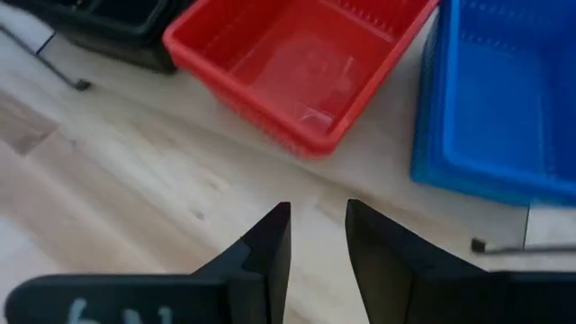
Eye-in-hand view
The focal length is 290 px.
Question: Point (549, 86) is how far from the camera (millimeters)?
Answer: 232

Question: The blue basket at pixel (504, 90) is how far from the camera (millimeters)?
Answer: 234

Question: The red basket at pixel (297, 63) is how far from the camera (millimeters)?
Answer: 249

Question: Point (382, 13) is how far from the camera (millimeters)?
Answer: 247

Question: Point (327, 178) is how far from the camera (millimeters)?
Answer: 256

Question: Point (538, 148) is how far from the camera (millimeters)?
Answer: 218

